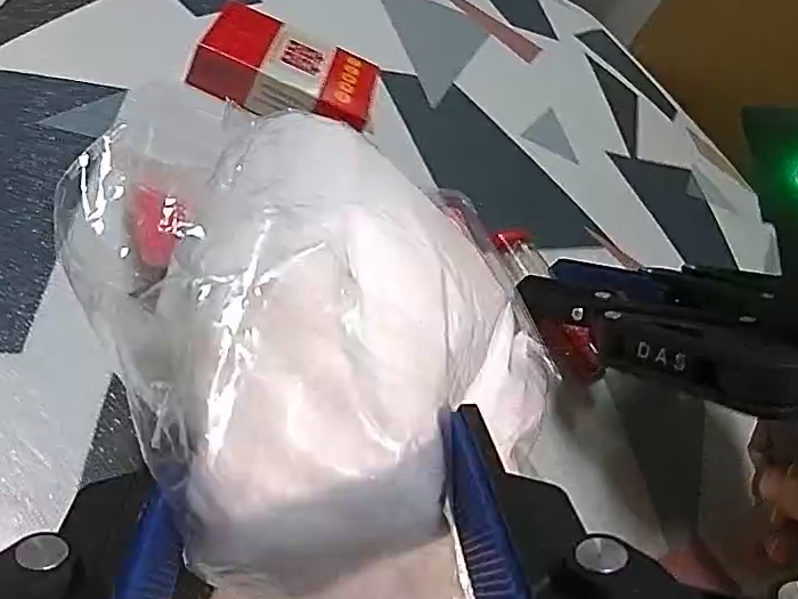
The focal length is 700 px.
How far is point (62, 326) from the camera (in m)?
0.216
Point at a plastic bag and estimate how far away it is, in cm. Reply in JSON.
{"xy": [294, 317], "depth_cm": 12.3}
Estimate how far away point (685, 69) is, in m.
0.718
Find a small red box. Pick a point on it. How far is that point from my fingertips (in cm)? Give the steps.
Where the fingertips would meet: at (315, 421), depth ≈ 13.1 cm
Small red box: at (250, 59), depth ≈ 32.2 cm
Forward = object depth - fingertip depth = 32.2 - 13.1 = 19.1 cm
Right of the fingertips ≈ -3.1 cm
Down from the fingertips ≈ -11.9 cm
Total distance = √(forward² + right² + down²) = √(19.1² + (-3.1)² + (-11.9)²) = 22.7 cm
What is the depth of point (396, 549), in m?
0.127
